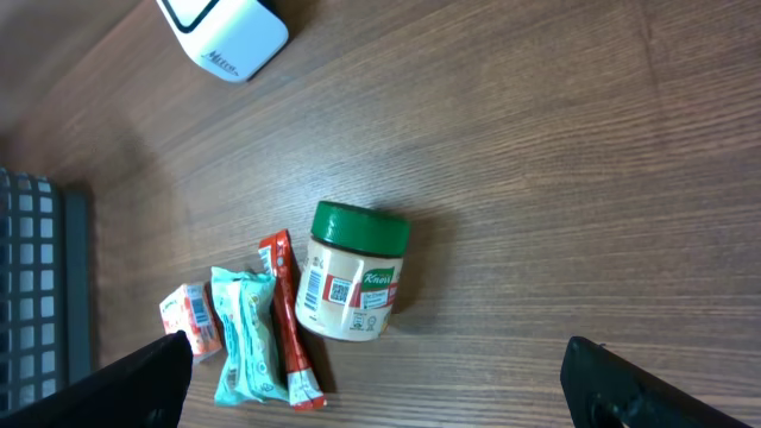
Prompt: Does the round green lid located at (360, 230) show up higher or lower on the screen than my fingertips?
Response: higher

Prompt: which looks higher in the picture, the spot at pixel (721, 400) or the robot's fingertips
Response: the robot's fingertips

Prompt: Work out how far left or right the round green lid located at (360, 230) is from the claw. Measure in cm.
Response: 1.1 cm to the left

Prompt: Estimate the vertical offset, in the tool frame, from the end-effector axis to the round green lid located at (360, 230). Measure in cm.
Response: 3.8 cm down

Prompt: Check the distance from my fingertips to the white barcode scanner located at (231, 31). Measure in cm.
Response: 33.8 cm

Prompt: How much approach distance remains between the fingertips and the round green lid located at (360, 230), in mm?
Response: 141 mm

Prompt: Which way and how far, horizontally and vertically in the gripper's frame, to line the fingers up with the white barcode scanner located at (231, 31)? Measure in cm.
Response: 13.1 cm to the left / 7.7 cm up

